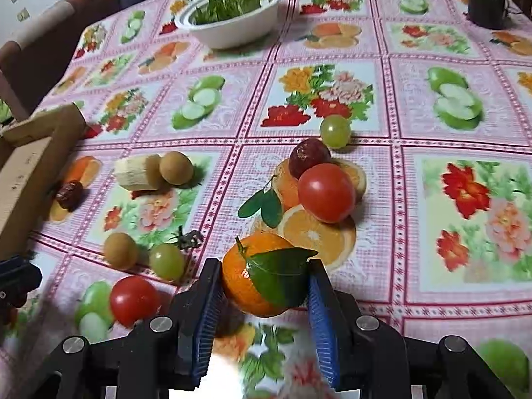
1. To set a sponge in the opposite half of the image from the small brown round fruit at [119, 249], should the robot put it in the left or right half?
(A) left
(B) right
B
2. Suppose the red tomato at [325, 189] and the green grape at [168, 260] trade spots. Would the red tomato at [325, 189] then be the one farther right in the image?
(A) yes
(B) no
B
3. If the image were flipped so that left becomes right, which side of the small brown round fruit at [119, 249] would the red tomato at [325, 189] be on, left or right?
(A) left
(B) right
A
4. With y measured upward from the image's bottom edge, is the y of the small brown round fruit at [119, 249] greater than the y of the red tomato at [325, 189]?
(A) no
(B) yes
A
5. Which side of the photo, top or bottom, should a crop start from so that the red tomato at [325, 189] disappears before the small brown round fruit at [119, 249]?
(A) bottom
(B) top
B
